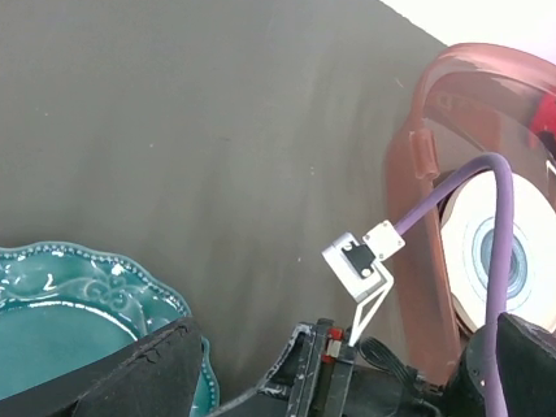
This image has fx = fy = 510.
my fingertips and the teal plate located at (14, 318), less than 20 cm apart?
nope
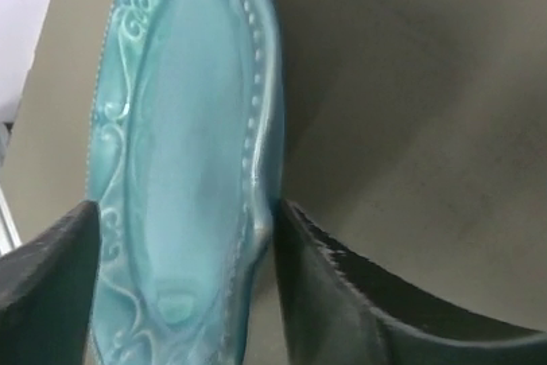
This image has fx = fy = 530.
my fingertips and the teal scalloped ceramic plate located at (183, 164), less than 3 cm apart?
nope
